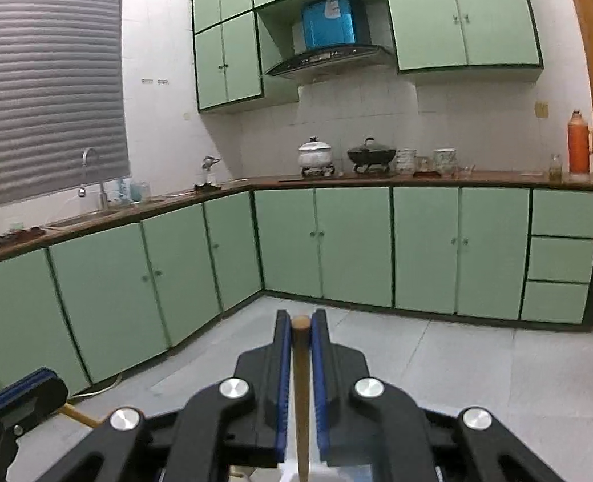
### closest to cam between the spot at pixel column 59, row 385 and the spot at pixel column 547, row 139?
the spot at pixel column 59, row 385

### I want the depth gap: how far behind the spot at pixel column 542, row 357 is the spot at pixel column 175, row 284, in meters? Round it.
0.5 meters

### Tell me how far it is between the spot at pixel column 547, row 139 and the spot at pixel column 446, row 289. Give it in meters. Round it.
1.1 meters

